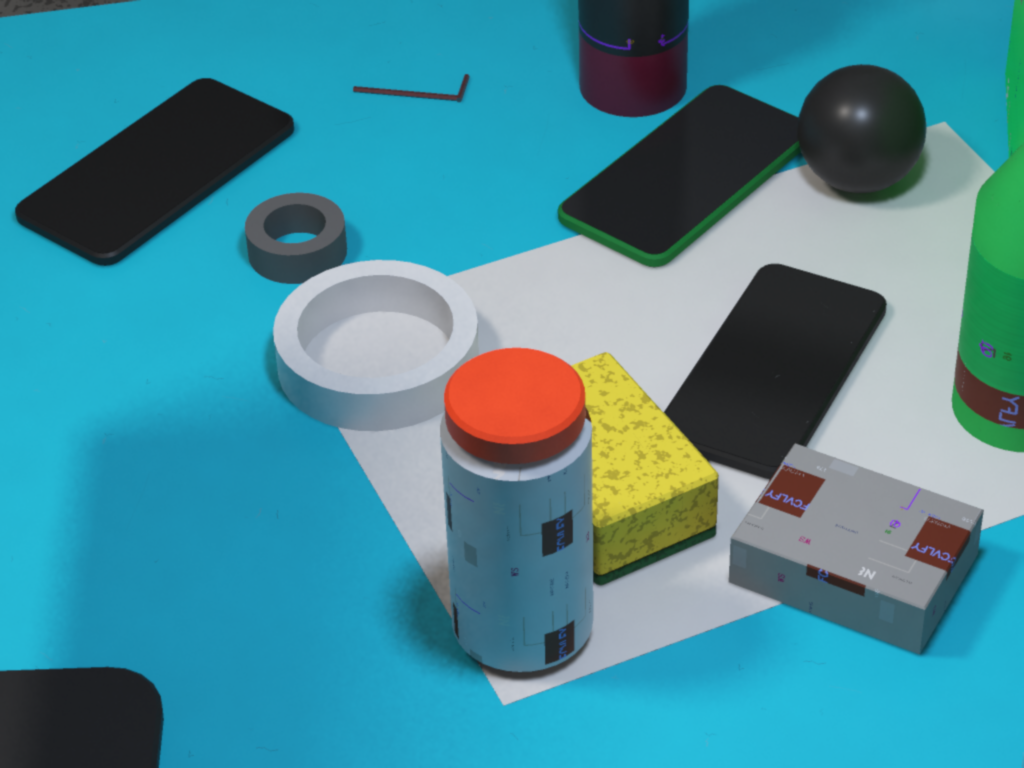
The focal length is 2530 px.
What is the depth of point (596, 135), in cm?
137.5
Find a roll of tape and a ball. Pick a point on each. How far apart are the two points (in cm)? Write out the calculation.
Roll of tape: pixel (368, 296), depth ~ 126.2 cm
Ball: pixel (861, 128), depth ~ 128.3 cm
Difference in the image plane ~ 26.3 cm
Depth difference = 128.3 - 126.2 = 2.1 cm
Distance = sqrt(difference in the image plane**2 + depth difference**2) = sqrt(26.3**2 + 2.1**2) = 26.4 cm
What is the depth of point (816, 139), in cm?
129.7
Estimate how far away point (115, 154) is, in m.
1.36
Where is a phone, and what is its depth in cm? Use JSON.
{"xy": [774, 367], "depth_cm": 121.9}
